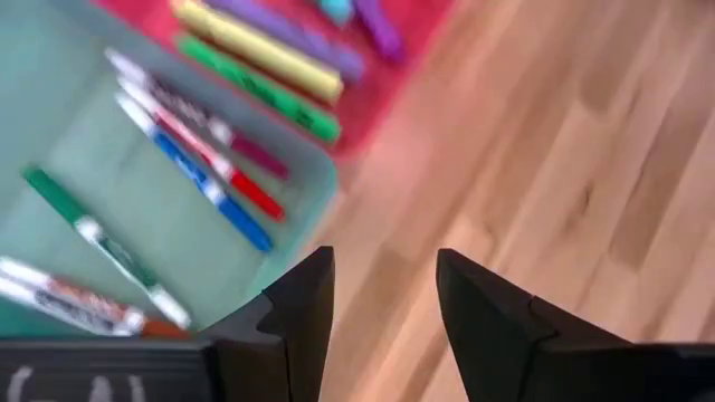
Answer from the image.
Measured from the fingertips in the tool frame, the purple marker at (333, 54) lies 3 cm to the left, 7 cm up and 17 cm forward.
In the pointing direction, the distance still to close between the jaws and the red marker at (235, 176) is 13 cm.
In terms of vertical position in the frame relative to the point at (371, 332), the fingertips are further up.
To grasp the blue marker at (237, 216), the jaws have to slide left.
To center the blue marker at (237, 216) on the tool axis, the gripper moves 9 cm to the left and 3 cm down.
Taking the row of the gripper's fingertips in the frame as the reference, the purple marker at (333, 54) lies above it.
